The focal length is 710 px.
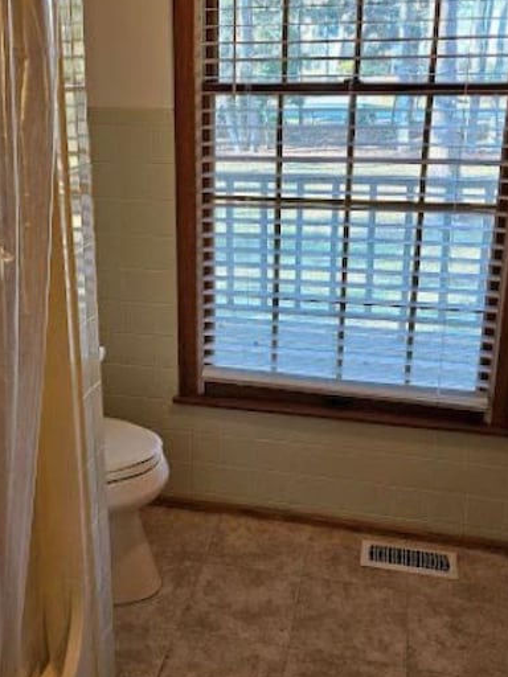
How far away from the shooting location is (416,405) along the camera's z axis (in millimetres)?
2317

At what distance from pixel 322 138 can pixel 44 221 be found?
3.74ft

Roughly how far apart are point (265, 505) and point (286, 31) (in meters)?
1.55

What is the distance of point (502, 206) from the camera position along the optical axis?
6.80 ft

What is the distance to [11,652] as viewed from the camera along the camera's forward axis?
1375 mm

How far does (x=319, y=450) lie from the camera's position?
2411 mm

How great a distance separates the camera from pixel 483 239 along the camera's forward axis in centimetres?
212

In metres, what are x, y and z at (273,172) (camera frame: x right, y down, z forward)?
(0.06, -0.51, 2.17)

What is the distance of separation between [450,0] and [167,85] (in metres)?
0.84

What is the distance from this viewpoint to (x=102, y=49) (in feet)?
6.96

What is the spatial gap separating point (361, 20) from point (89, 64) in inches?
32.9

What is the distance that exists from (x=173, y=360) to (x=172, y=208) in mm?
514

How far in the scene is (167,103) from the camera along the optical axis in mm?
2138

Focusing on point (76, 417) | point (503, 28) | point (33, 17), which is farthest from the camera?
point (503, 28)

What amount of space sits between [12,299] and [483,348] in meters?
1.55

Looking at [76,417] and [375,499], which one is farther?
[375,499]

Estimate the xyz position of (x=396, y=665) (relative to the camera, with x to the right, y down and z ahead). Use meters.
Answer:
(0.37, 0.85, 1.93)

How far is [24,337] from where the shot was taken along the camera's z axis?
120 centimetres

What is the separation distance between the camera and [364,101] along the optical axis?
2049 millimetres

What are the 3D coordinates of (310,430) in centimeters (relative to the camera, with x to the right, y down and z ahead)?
(18, 30, 239)

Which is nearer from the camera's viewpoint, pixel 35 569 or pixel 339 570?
pixel 35 569

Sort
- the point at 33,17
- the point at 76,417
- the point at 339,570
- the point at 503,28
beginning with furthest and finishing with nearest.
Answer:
1. the point at 339,570
2. the point at 503,28
3. the point at 76,417
4. the point at 33,17

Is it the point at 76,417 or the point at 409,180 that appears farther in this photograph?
the point at 409,180
